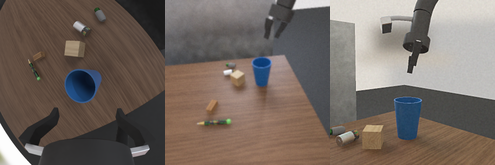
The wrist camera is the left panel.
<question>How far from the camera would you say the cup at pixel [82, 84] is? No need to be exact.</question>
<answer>Approximately 28 cm</answer>
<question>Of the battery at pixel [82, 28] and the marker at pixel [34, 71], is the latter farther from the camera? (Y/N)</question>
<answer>Y</answer>
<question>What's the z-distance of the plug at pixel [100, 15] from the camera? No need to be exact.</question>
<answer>Approximately 23 cm</answer>
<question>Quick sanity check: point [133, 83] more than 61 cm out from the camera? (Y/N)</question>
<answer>N</answer>
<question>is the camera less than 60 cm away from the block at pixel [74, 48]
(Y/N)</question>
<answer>Y</answer>
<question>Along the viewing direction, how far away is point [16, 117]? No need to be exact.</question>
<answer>Approximately 55 cm</answer>
